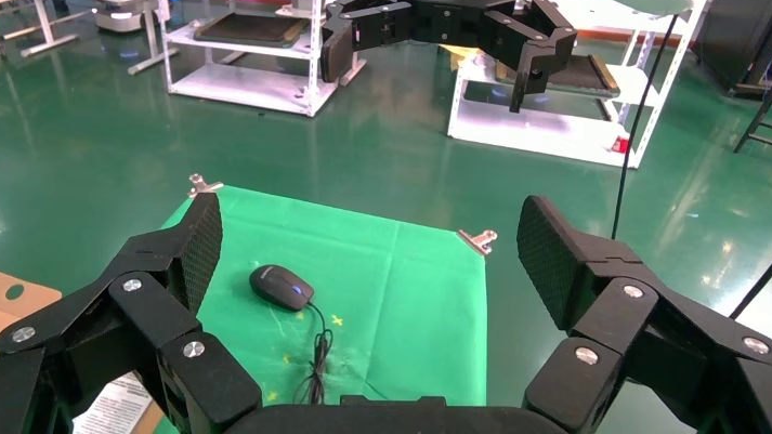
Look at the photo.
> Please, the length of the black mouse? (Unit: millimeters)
Around 100 millimeters long.
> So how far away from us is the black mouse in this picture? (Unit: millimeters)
Around 747 millimeters.
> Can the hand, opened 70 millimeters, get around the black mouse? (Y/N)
Y.
